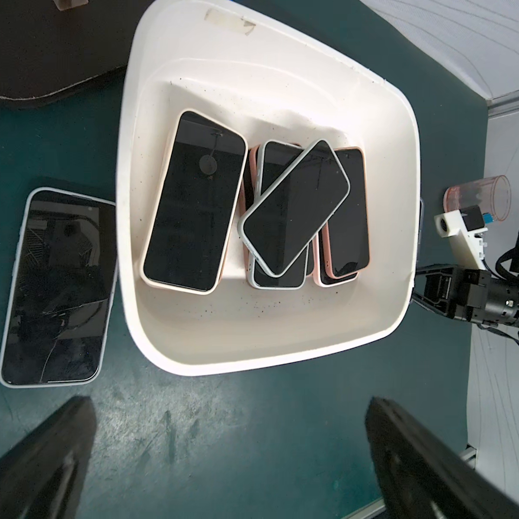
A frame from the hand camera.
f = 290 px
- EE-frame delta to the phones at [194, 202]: 1.3 inches left, 0.3 inches up and 7.4 inches forward
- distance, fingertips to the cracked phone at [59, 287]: 8.1 inches
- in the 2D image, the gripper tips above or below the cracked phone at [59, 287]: below
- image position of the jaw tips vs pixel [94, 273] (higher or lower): lower
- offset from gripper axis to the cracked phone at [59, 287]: 5.6 inches left and 1.8 inches down
